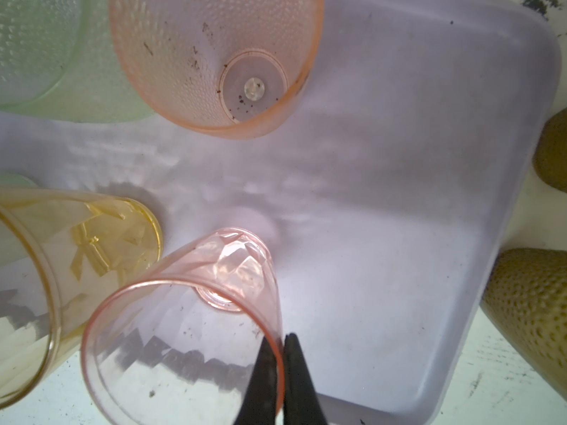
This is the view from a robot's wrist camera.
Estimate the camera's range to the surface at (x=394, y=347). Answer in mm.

~173 mm

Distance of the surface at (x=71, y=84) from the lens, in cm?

~8.8 cm

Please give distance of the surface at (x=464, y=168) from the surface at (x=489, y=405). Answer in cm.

~16.6 cm

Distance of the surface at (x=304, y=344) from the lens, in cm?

~17.7 cm

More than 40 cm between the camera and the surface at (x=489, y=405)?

No

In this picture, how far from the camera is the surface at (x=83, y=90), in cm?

~9.4 cm

